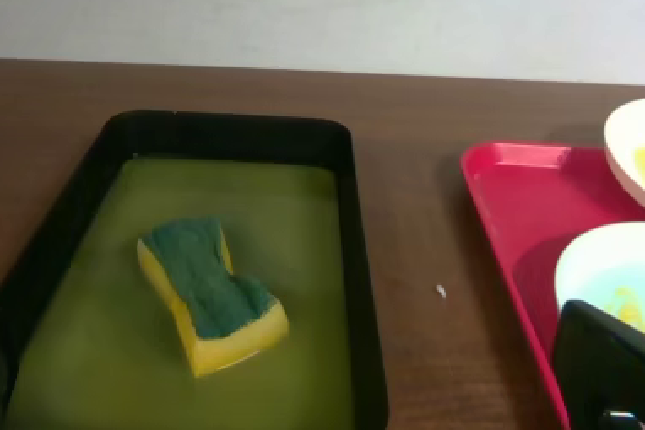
TCP advance needed to reach the sponge	5.8 in
required lateral move for the sponge	left
the red tray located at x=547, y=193 L/R of the fingertips	right
